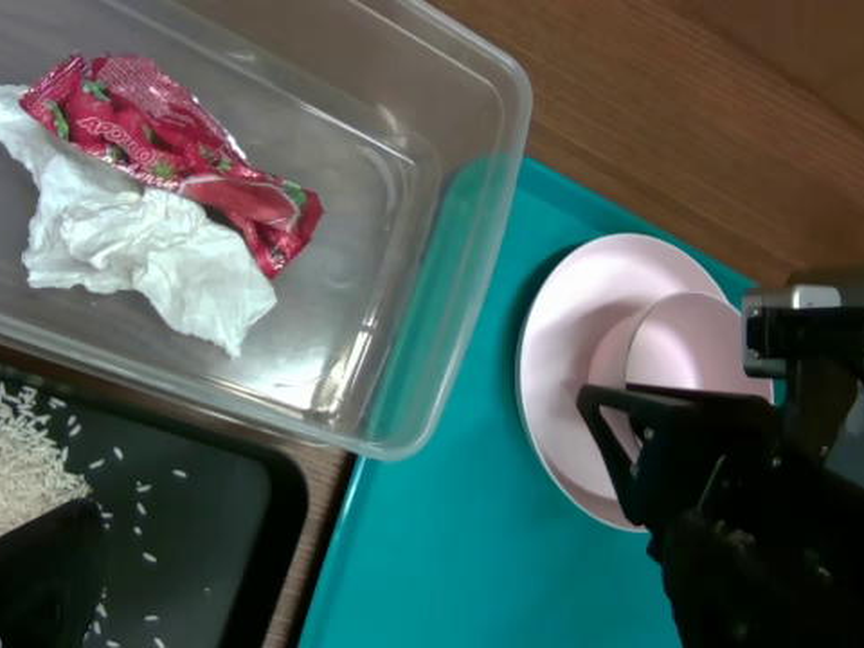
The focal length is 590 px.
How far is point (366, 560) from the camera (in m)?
0.315
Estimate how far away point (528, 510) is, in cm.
35.4
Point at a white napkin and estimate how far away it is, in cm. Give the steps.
Pixel: (125, 236)
Opposite edges: (56, 287), (130, 178)
Apparent size = √((130 - 56)² + (287 - 178)²) = 132 px
Actual size ≈ 5.7 cm
Depth = focal length · actual size / apparent size = 590 · 5.7 / 132 = 25.5 cm
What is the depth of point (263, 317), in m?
0.310
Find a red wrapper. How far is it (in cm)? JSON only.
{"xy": [105, 101], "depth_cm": 25.2}
